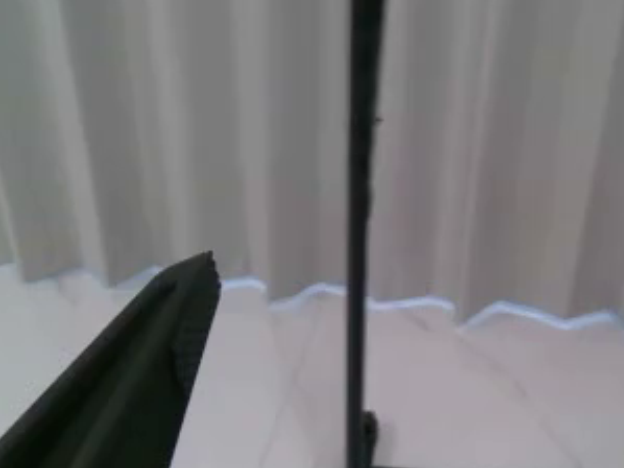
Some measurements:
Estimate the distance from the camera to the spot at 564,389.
1.24 meters.
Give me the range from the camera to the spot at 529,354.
1.34 meters.
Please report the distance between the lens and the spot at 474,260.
1.41 meters.
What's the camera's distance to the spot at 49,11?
1.40 meters.
